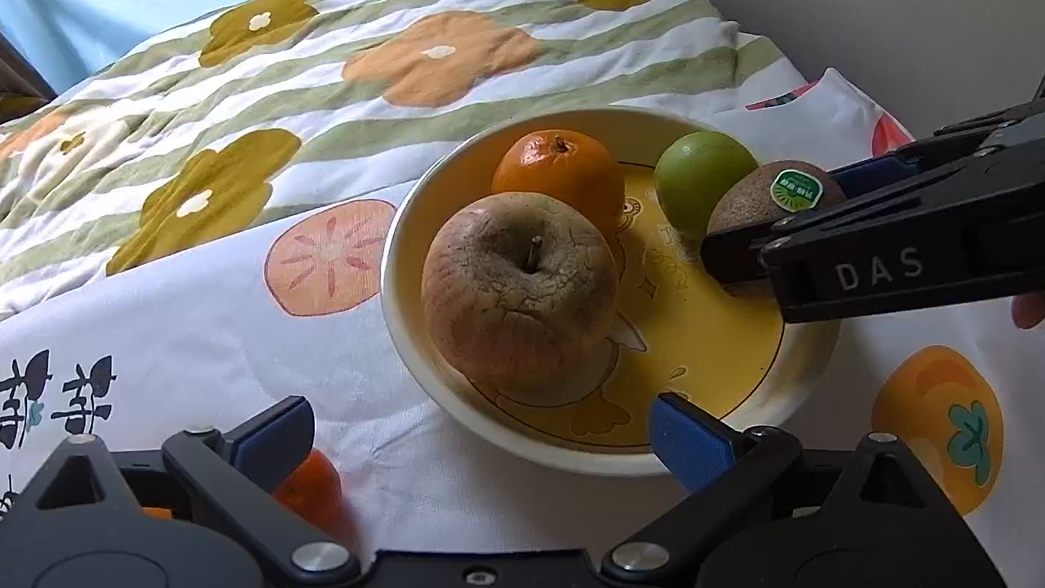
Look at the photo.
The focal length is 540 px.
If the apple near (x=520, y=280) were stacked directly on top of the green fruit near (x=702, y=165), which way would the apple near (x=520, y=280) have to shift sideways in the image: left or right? Right
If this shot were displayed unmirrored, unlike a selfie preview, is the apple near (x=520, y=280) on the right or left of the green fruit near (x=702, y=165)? Left
